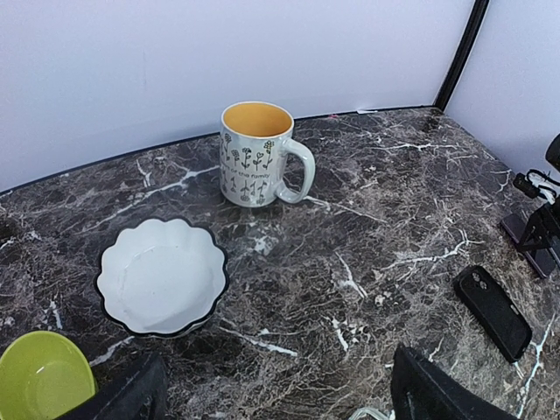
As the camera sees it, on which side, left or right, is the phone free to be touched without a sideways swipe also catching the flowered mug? right
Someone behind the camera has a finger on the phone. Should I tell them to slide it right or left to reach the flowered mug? left
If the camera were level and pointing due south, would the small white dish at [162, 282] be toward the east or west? east
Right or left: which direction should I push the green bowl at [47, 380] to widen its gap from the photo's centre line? left
